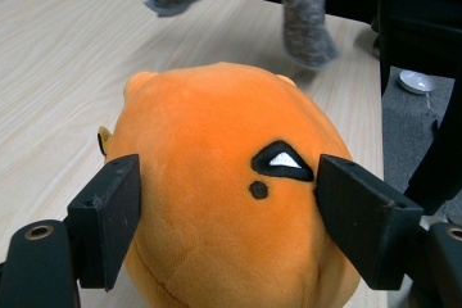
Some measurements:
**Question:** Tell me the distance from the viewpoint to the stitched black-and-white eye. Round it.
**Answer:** 9 cm

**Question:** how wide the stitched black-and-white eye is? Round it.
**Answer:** 1 cm

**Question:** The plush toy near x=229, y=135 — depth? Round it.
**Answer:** 9 cm

